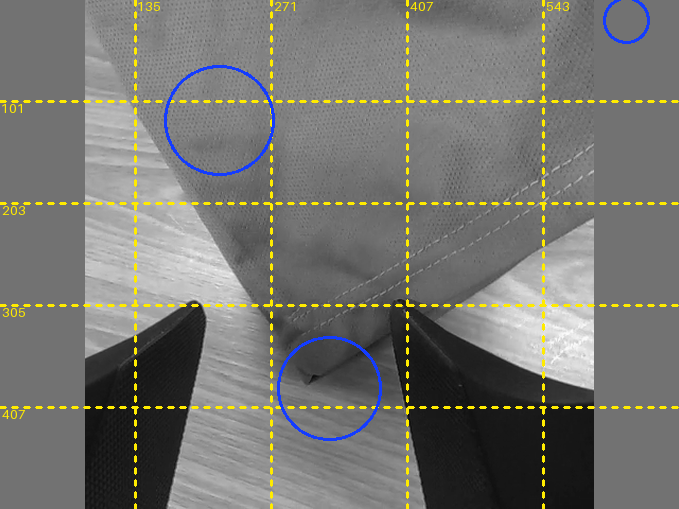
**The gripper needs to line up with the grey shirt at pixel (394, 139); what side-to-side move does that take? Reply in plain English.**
Estimate: 3.5 cm right.

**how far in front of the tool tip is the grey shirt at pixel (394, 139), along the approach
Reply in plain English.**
4.3 cm or so.

